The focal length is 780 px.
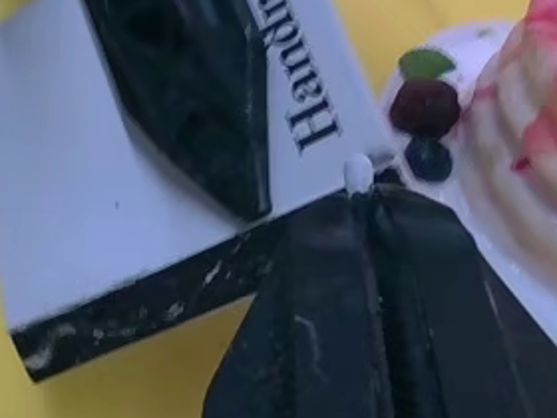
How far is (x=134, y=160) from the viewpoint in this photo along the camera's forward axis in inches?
5.29

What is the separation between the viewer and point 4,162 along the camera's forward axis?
0.490 feet

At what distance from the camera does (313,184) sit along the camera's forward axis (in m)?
0.119

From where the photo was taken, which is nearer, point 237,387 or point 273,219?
point 237,387

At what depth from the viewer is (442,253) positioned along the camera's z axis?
79 mm

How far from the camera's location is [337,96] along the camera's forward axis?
11.8 cm

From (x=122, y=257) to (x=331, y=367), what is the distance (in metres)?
0.073

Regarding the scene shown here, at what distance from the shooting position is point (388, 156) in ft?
0.373

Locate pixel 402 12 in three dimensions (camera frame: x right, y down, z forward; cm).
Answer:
(4.3, -6.9, 26.8)

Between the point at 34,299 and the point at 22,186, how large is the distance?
0.071 ft

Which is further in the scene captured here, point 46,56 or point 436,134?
point 436,134

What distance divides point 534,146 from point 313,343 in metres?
0.143

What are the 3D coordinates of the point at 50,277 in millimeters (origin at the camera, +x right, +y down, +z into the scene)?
(-40, 12, 138)

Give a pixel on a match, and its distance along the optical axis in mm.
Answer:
(355,174), 102 mm

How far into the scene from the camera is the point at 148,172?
0.436 ft

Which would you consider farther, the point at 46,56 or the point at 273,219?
the point at 46,56

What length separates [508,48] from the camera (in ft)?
0.679
